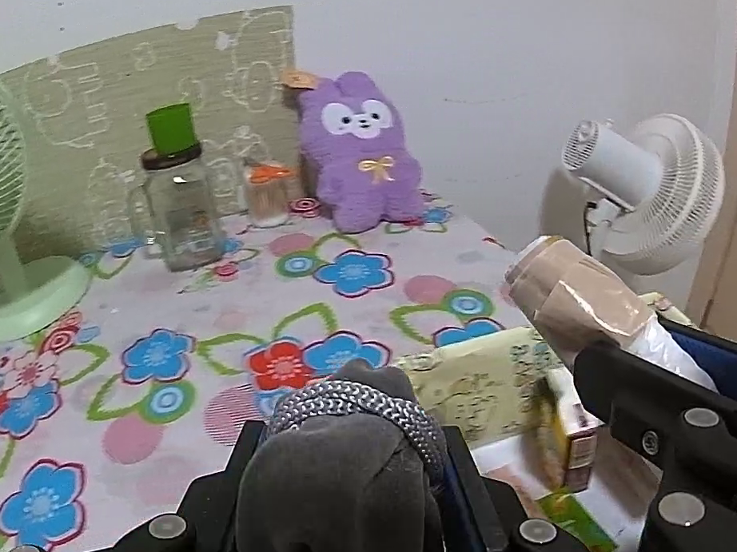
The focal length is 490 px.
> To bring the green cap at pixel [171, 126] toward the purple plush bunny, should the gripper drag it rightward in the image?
yes
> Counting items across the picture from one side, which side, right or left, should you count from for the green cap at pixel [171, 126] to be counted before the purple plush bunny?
left
